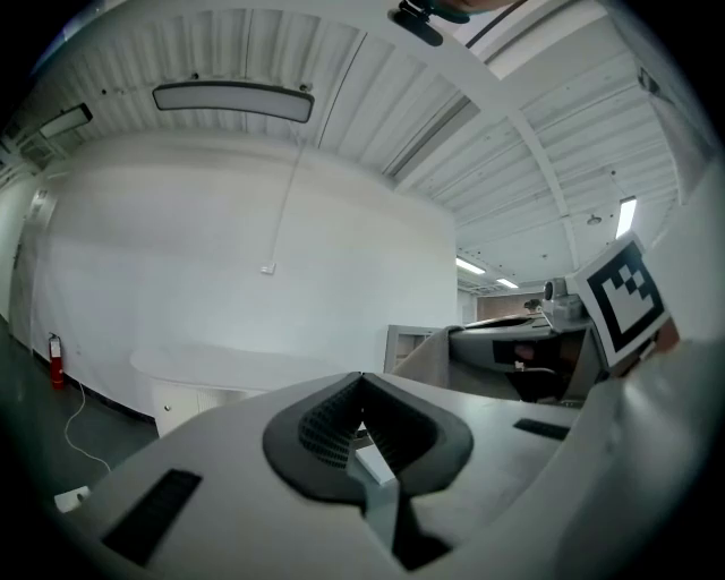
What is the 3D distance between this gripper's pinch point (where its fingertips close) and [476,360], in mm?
86

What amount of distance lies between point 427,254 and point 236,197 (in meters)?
1.849

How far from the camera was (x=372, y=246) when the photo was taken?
148.2 centimetres

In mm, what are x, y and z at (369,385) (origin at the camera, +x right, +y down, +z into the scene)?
(5, 57, 94)

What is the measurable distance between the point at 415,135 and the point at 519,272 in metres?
4.293

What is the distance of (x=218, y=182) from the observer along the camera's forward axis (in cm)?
99.0

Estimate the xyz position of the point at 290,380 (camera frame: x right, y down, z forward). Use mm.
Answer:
(-350, 450, 752)

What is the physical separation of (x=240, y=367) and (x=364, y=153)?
6.648ft

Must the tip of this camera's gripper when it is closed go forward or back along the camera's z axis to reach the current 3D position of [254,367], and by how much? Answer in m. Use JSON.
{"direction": "forward", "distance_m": 0.687}

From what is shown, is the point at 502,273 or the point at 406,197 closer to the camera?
the point at 406,197

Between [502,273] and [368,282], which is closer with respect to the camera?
[368,282]

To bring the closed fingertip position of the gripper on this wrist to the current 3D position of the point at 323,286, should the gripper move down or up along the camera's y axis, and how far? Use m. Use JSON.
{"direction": "up", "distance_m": 0.077}

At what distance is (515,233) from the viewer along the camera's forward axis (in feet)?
7.088

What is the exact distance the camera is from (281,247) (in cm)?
117.3

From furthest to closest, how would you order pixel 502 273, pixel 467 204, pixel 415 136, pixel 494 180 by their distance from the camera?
pixel 502 273 > pixel 467 204 > pixel 494 180 > pixel 415 136

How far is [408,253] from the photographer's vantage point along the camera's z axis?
164.5 cm

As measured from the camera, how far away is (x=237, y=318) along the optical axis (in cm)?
100.7

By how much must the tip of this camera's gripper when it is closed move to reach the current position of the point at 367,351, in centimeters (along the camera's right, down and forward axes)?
(4.3, 46.6, 125.8)

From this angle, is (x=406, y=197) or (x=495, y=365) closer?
(x=495, y=365)

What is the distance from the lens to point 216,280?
96.9 cm

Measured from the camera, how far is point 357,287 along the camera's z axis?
4.554ft

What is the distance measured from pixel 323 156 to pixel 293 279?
1225 millimetres

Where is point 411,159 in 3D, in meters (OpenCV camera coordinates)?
(0.498, -1.293, 1.422)

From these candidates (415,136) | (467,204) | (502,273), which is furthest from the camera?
(502,273)

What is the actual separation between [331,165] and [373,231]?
2.514 ft

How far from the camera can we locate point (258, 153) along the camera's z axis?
1.138 metres

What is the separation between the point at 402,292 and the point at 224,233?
5.050ft
